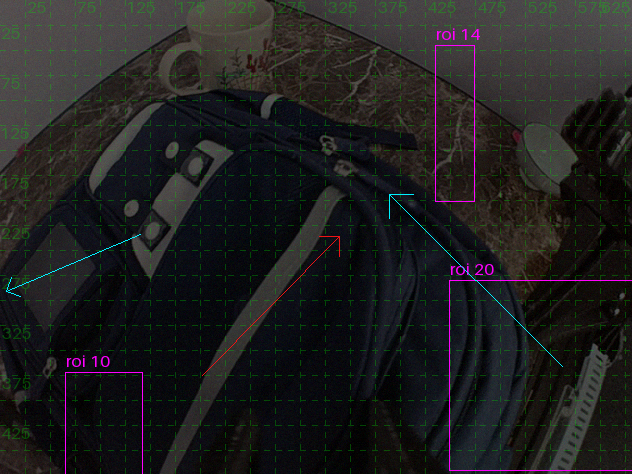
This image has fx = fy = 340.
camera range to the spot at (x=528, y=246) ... 37 centimetres
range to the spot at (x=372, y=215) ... 15 centimetres
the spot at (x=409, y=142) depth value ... 41 centimetres
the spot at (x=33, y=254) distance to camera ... 26 centimetres
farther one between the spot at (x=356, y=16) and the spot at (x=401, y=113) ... The spot at (x=356, y=16)
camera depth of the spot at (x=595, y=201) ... 13 centimetres
